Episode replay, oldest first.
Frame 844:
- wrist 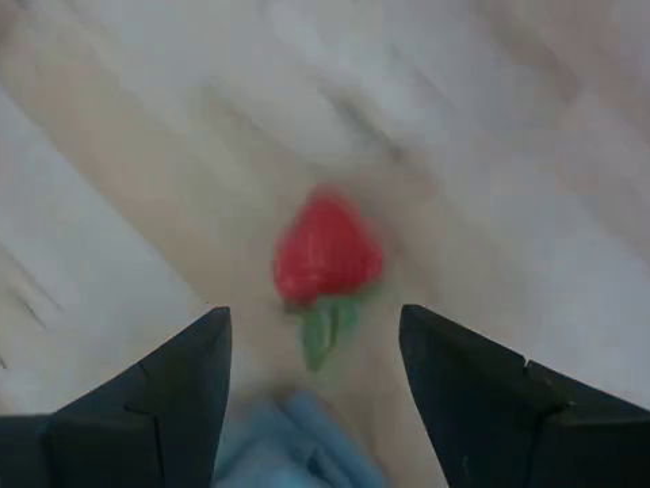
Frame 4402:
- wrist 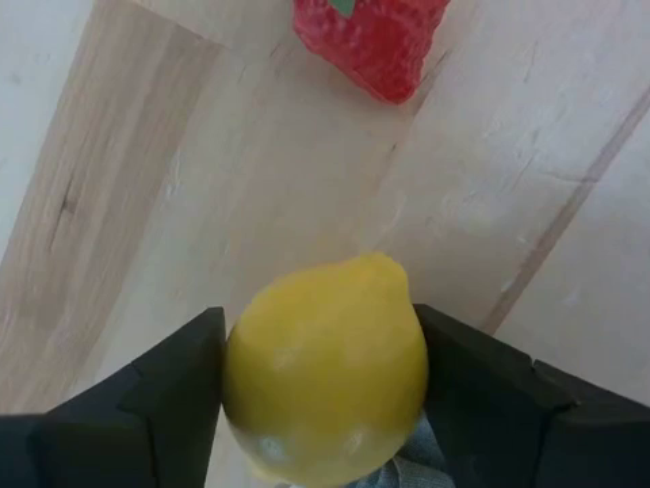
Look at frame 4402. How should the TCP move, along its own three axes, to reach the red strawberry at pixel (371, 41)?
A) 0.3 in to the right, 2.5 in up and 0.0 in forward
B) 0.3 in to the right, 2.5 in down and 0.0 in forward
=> A
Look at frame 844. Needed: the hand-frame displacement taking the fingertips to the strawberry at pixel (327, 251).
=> 0.1 in to the right, 0.4 in up and 0.8 in forward
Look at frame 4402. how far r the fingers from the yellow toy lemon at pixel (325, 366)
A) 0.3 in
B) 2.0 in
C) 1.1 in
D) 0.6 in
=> C
